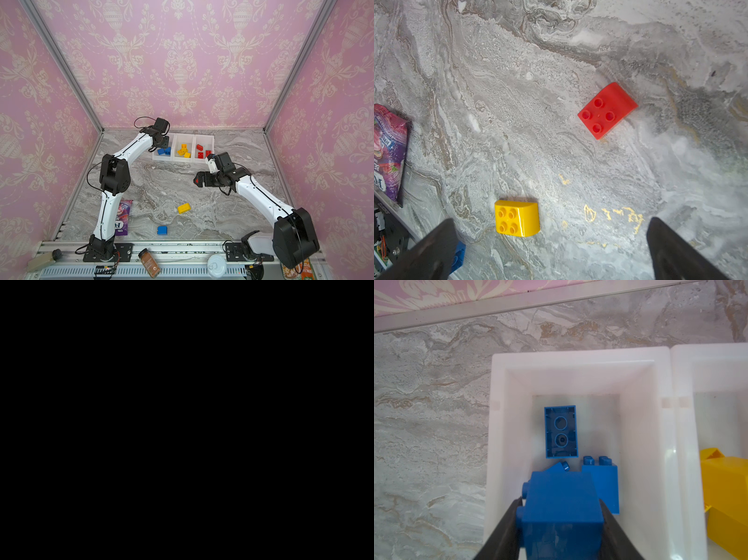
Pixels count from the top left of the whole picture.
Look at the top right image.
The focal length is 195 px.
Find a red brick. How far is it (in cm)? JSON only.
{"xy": [606, 110], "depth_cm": 18.4}
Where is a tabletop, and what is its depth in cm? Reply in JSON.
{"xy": [570, 39], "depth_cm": 22.3}
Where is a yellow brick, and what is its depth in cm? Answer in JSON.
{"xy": [517, 218], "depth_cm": 23.0}
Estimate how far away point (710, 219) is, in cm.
16.1
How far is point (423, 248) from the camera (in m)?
0.077
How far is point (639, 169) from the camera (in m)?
0.187
